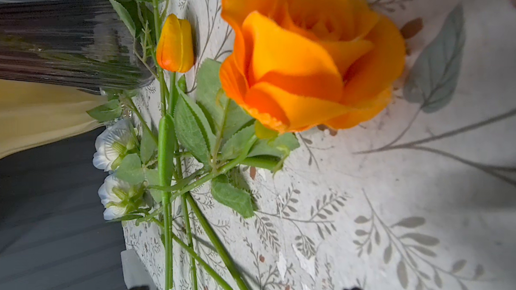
For my lab report, what is the width of the orange tulip at x=176, y=54? No need to be exact. Tell me briefly.
Best guess: 0.03 m.
Distance, the orange rose at x=311, y=68 to the yellow vase at x=3, y=116? No need to be exact. Tell me briefly.
Close to 0.47 m.
Depth reading at the yellow vase? No need to be exact. Tell me briefly.
The yellow vase sits about 0.40 m away.
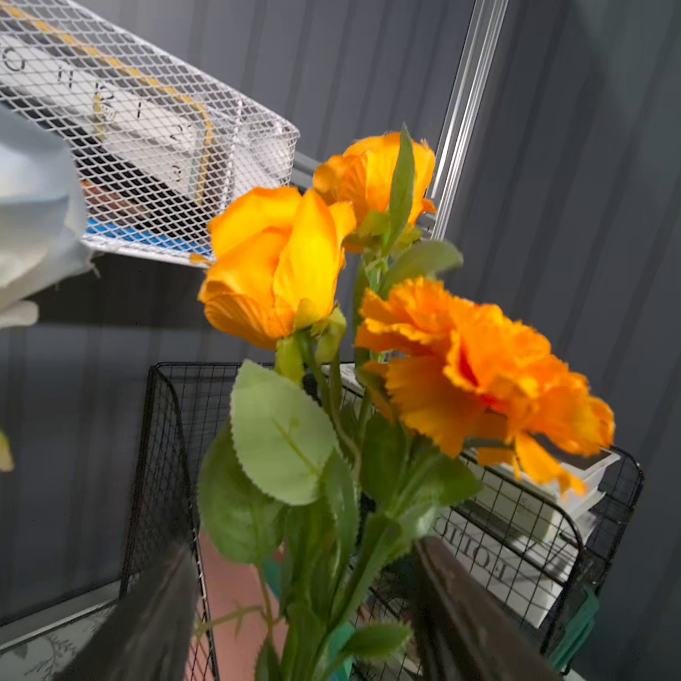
Depth reading at the orange tulip at x=278, y=235? No need to be exact. Tell me briefly.
The orange tulip at x=278, y=235 sits about 0.14 m away.
